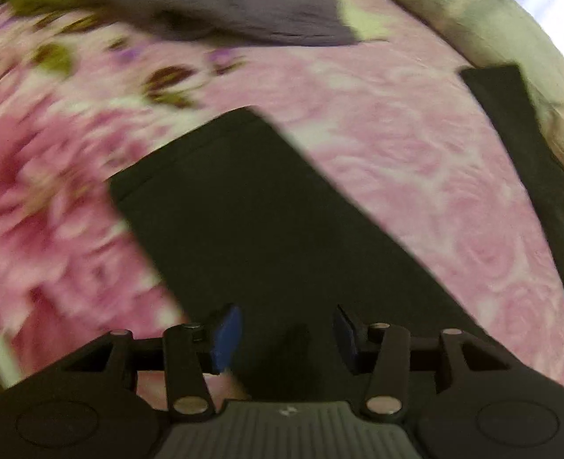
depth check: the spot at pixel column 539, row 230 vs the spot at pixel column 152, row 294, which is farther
the spot at pixel column 539, row 230

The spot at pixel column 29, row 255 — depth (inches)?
6.7 inches

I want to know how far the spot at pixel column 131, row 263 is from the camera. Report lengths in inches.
7.5 inches

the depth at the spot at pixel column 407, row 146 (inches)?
12.4 inches

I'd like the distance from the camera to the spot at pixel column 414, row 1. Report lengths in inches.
19.0 inches

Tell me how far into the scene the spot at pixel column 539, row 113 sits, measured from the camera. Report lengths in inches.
17.1 inches

